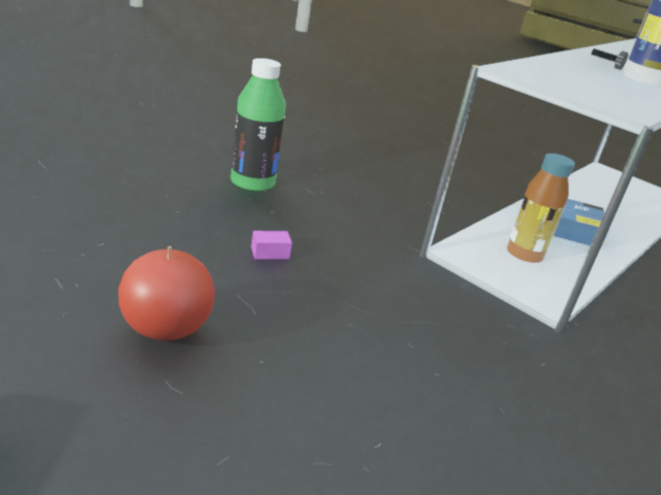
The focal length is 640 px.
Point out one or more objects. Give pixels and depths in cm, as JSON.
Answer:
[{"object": "bolt", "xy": [618, 59], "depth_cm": 67.7}, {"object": "bottle", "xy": [258, 128], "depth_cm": 71.9}, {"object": "block", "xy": [271, 244], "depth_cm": 62.5}]

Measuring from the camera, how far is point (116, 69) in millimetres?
1051

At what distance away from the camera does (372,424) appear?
0.465 m

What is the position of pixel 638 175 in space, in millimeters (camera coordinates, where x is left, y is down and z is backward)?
(-495, -115, -1030)

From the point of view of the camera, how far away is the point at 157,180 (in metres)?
0.737

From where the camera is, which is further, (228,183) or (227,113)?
(227,113)

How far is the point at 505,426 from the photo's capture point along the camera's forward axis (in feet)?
1.596

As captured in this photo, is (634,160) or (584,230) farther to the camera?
(584,230)

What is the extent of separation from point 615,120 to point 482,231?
0.247 meters

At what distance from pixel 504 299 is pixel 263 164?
0.309 meters

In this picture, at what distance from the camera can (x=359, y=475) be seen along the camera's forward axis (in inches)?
16.68

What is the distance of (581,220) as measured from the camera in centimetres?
75.7

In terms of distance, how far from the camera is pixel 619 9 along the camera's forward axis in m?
1.734

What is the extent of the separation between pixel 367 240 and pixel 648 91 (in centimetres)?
31.3

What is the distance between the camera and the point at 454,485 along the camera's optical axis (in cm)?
43.0

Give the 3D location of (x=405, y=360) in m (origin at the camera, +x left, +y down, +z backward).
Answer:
(-0.062, 0.094, -0.534)

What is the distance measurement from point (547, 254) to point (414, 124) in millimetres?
414

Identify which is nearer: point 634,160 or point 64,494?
point 64,494
